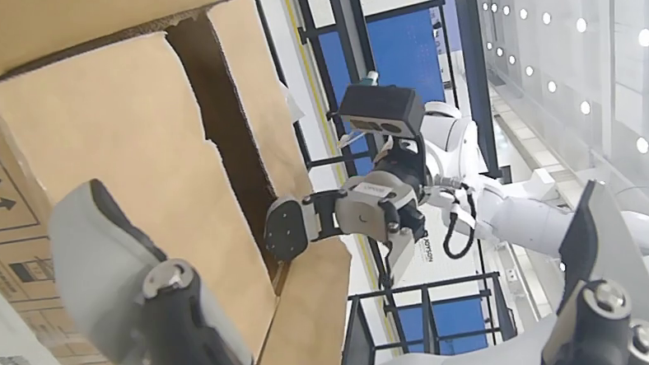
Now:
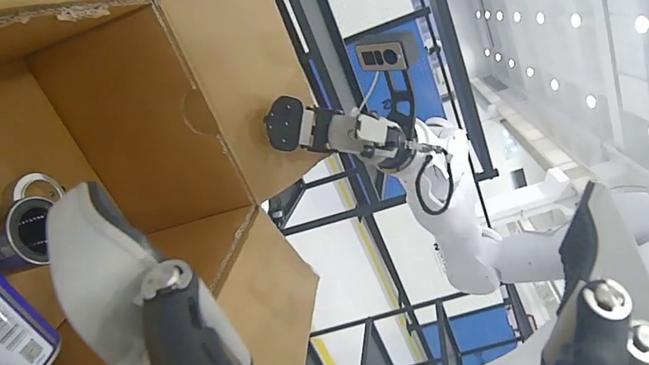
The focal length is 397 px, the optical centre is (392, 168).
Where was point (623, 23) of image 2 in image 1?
[627, 34]
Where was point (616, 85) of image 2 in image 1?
[612, 93]
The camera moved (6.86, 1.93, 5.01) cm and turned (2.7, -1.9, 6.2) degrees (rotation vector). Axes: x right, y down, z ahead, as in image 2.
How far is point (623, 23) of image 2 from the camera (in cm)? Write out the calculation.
Match in image 1: (627, 34)
Lens distortion: too large to triangulate
Depth by eye ≈ 518.4 cm
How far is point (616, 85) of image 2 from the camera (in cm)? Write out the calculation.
Match in image 1: (612, 93)
Lens distortion: small
Corrected for the turn = (612, 93) rotated by (-2.7, 1.9, -6.2) degrees = (619, 87)
Shift in x = 619 - 616 = 3 px, too small to triangulate
Depth by eye ≈ 561.6 cm
